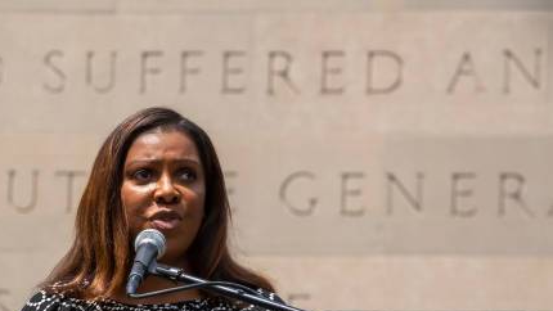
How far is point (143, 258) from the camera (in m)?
7.18
